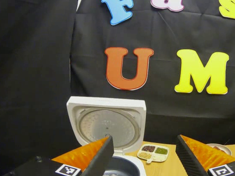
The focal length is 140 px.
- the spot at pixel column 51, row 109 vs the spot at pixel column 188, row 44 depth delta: 0.113 metres
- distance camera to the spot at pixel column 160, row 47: 0.734 metres
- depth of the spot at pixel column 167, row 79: 0.742 metres
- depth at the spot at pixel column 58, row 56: 0.791 metres
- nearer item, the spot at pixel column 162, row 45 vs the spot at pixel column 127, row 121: The spot at pixel column 127, row 121
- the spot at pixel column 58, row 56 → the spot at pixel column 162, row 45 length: 0.647 metres
